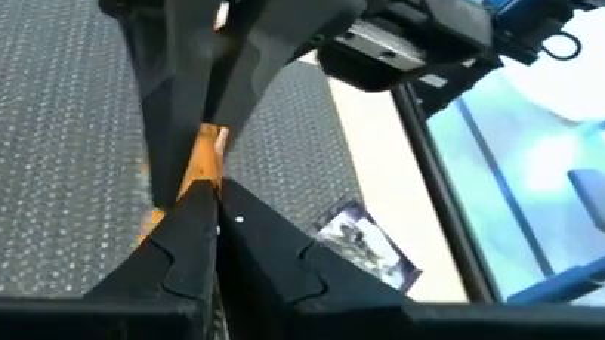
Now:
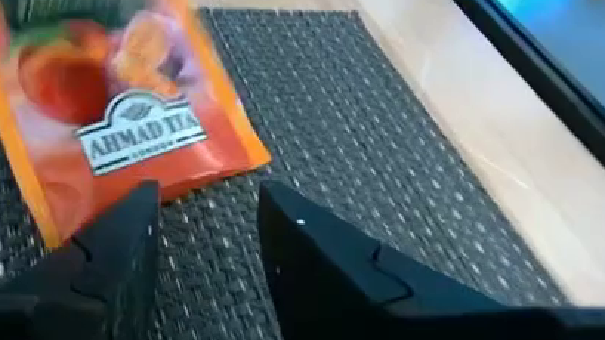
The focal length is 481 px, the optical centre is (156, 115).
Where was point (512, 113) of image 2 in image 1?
[384, 131]
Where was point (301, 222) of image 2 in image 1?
on the gripper
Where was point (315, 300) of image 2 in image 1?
on the gripper
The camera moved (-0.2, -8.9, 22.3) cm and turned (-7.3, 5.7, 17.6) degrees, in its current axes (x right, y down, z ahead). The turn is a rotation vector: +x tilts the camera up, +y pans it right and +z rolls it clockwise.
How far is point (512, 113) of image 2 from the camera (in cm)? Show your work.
In image 1: (384, 131)
Lens distortion: small
With the camera's turn undone = (384, 131) rotated by (7.3, -5.7, -17.6) degrees = (316, 10)
Disparity in x = 316 − 512 = -196 px
Pixels from centre = 316 − 156 = 160 px
Depth = (focal length × move right − pixels from centre × move ahead) / disparity = (481 × (-0.2) − 160 × 22.3) / (-196) = (-96.2 − 3568) / (-196) = -3664.2 / (-196) = 18.7 cm
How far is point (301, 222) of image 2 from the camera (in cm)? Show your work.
In image 1: it moves with the camera, so can't triangulate
Depth by eye ≈ 8.0 cm
